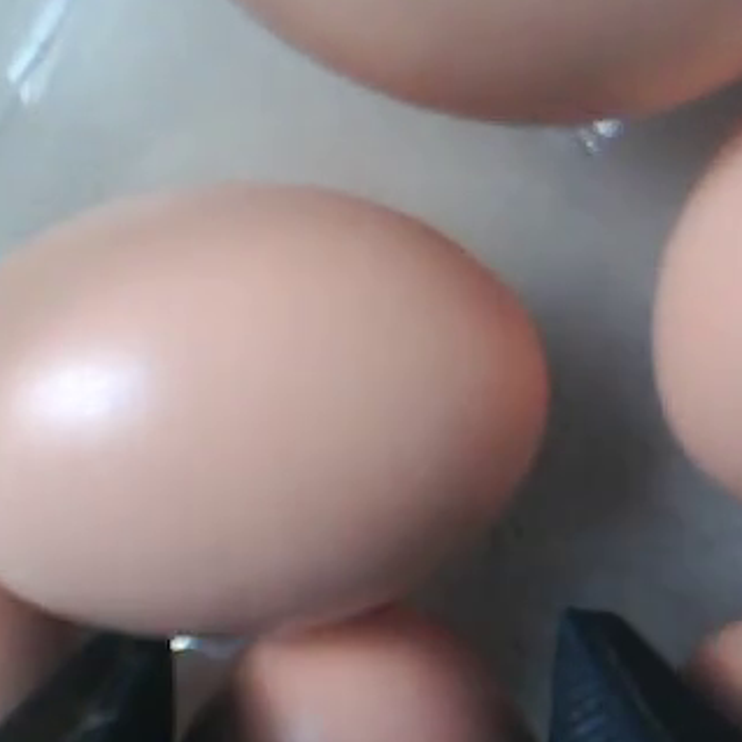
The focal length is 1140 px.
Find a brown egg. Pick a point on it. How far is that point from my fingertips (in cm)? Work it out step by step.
Where the fingertips would meet: pixel (370, 690), depth ≈ 12.0 cm
Brown egg: pixel (226, 410), depth ≈ 8.5 cm
Ahead = object depth − fingertip depth = 8.5 − 12.0 = -3.5 cm
Right of the fingertips ≈ -1.1 cm
Down from the fingertips ≈ -3.0 cm
Total distance = √(ahead² + right² + down²) = √((-3.5)² + (-1.1)² + (-3.0)²) = 4.7 cm
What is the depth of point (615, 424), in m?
0.14
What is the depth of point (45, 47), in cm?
13.2
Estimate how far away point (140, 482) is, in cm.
8.6
